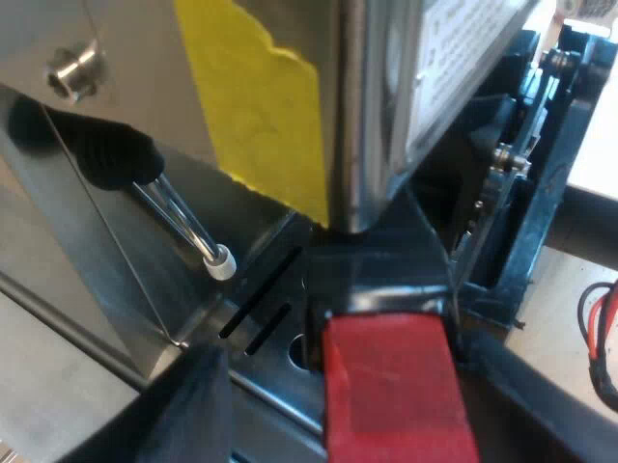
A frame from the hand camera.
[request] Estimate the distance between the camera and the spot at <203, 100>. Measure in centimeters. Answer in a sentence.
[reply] The depth is 9.7 centimeters.
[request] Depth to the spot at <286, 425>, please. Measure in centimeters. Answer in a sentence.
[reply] Its depth is about 25.5 centimeters.
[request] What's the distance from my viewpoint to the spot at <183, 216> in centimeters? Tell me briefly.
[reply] Close to 23.4 centimeters.
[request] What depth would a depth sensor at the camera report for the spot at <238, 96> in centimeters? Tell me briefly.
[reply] Roughly 9.1 centimeters from the viewpoint.
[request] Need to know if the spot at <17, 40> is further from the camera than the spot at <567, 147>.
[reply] no
